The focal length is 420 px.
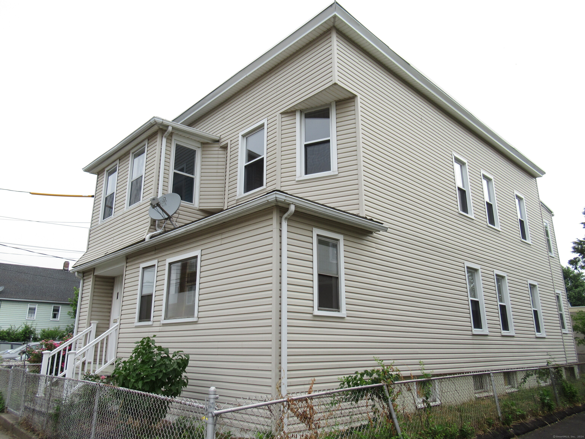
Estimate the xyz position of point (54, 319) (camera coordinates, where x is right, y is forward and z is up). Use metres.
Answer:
(-20.49, 35.78, -8.60)

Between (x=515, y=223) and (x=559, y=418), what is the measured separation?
319 inches

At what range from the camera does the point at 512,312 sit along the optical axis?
508 inches

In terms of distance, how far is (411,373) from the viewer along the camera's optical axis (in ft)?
28.0

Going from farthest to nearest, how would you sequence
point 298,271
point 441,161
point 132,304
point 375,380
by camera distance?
point 441,161, point 132,304, point 298,271, point 375,380

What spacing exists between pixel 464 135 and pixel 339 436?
1082cm

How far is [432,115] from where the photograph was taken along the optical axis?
12.3m

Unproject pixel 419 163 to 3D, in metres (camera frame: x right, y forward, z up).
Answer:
(3.40, 11.16, 1.50)

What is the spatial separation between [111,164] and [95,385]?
9.12m

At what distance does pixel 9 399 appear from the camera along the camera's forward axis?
8922 millimetres

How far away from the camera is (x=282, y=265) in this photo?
6785 millimetres

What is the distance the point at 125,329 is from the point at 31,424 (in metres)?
2.90

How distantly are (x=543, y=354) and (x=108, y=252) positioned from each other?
565 inches

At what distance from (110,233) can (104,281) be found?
1554 millimetres

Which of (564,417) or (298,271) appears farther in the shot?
(564,417)

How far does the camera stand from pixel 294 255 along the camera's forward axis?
7062 mm

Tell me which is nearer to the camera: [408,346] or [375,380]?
[375,380]

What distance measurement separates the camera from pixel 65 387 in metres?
6.49

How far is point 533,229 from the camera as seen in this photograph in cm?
1623

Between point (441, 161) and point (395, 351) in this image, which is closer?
point (395, 351)

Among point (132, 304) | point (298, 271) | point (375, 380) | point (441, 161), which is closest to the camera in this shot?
point (375, 380)

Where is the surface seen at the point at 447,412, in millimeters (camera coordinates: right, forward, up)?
(2380, 6359, -2957)

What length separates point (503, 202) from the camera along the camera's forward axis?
1454 cm
